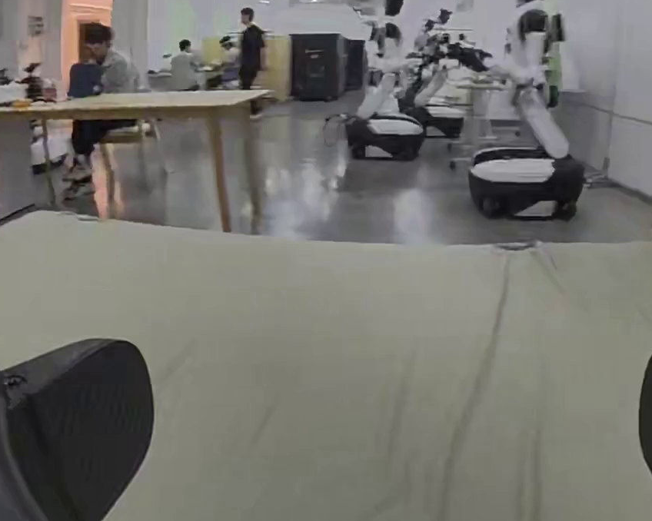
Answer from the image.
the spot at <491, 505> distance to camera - 44.9 cm
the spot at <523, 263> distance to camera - 99.3 cm
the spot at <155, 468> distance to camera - 51.8 cm
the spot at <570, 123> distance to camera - 323.2 cm
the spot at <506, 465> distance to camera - 49.8 cm
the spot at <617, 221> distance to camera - 222.0 cm
